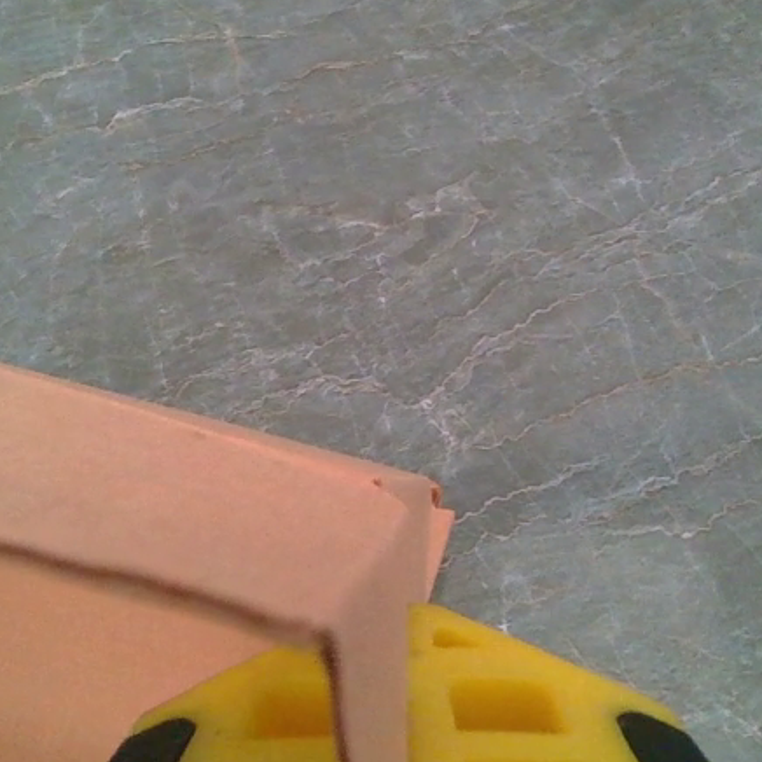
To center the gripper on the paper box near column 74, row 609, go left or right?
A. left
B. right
A. left

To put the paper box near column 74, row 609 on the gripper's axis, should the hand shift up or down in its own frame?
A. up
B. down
B. down

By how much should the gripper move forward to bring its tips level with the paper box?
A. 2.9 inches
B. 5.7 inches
A. 2.9 inches

